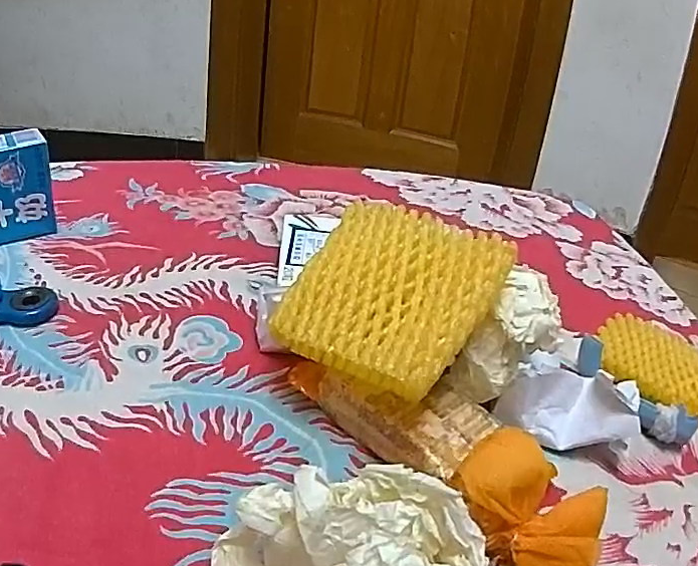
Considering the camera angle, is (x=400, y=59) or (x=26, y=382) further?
(x=400, y=59)

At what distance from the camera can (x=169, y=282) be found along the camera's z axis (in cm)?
32.8

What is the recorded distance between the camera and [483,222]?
0.47 m

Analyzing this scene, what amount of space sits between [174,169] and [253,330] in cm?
23.4

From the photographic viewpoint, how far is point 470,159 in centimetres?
197.3

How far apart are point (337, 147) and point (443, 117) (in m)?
0.37

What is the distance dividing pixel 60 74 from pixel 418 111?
1165 mm

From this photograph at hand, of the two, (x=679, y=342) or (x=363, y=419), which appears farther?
(x=679, y=342)

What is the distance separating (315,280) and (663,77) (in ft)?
5.53

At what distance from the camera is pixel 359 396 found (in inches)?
9.20

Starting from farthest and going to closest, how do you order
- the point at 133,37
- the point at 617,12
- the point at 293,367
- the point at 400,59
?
the point at 400,59, the point at 133,37, the point at 617,12, the point at 293,367

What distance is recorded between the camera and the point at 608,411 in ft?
0.81

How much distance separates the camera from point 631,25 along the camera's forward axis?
1.48m

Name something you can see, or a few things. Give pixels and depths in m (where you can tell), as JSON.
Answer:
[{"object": "large yellow foam net", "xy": [396, 300]}, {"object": "orange mesh wrapper", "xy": [531, 506]}, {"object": "crumpled cream paper wad", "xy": [351, 551], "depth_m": 0.148}, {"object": "small yellow foam net", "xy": [662, 365]}, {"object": "white paper ball", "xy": [566, 410], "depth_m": 0.257}]

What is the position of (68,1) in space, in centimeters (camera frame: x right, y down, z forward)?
(-83.3, -94.1, 168.0)

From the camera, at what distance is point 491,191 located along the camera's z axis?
0.53 metres

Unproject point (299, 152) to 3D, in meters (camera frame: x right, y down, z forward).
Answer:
(-0.160, -0.457, 2.111)

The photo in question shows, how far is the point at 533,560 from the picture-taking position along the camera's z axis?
0.599ft
